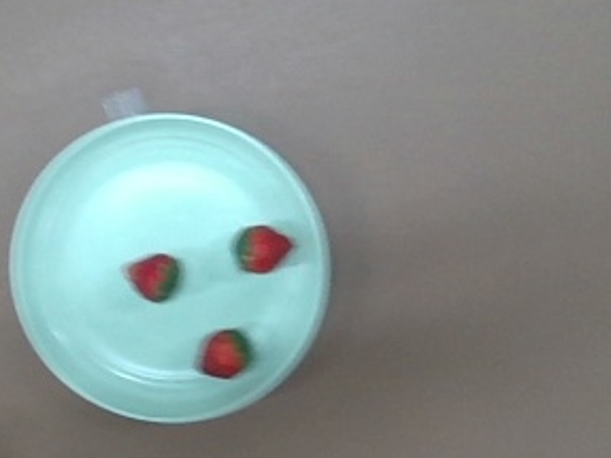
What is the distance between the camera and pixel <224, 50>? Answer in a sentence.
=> It's about 0.525 meters away.
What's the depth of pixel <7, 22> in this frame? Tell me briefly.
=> 0.510 meters, roughly.
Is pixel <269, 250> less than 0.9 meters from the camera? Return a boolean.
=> true
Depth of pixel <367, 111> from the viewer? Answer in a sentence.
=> I'd estimate 0.537 meters.
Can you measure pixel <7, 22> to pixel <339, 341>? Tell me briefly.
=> Just about 0.299 meters.
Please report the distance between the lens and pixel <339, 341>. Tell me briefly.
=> Looks like 0.552 meters.
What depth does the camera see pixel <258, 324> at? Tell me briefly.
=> Roughly 0.538 meters.
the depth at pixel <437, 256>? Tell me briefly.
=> About 0.551 meters from the camera.
